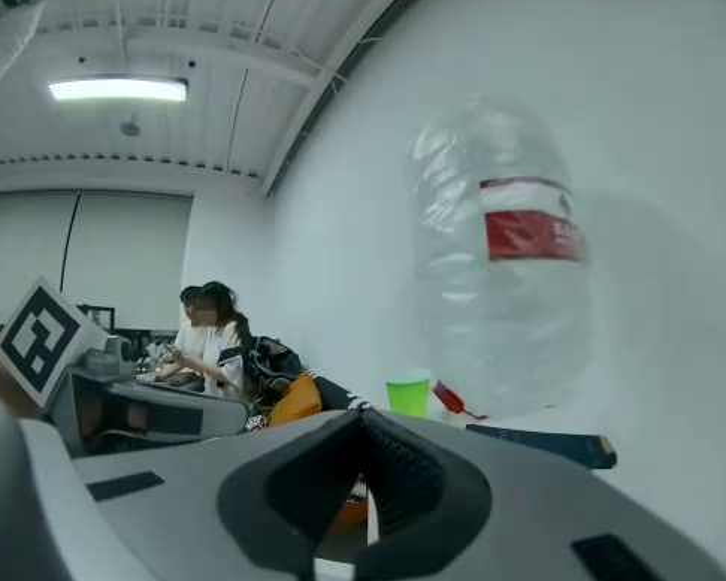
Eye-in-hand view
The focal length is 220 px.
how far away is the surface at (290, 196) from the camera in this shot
Roughly 205.2 cm
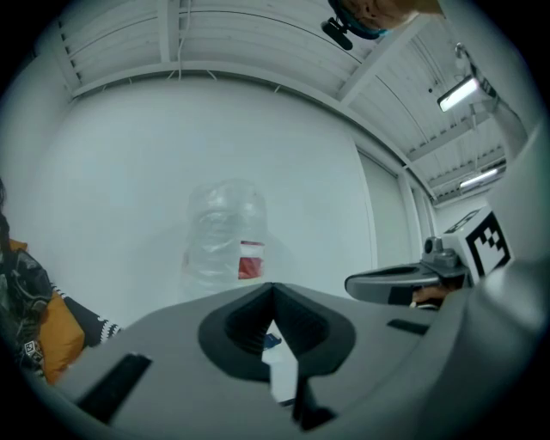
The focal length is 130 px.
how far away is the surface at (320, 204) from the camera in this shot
Roughly 79.3 cm
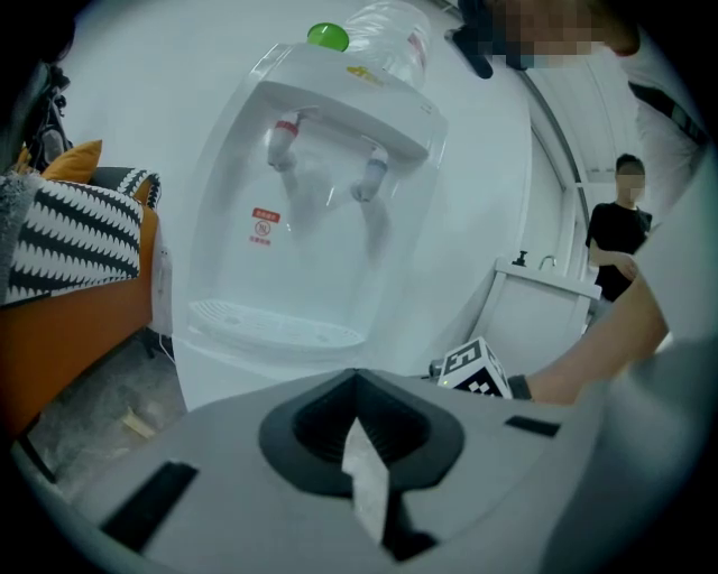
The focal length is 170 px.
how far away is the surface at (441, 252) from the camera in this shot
Roughly 61.2 cm
